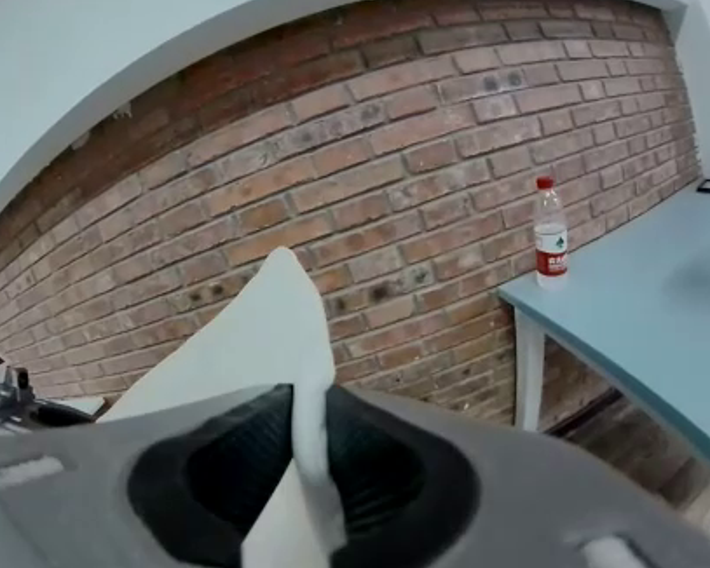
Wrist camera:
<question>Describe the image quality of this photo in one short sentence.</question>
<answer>The image is slightly soft, with strong wide-angle distortion that curves straight lines.</answer>
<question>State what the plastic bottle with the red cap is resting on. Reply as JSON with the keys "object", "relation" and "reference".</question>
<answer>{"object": "plastic bottle with red cap", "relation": "on", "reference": "light blue table"}</answer>
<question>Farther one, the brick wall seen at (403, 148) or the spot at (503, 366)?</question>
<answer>the spot at (503, 366)</answer>
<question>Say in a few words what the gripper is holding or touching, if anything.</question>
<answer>a white piece of cloth or similar soft material</answer>
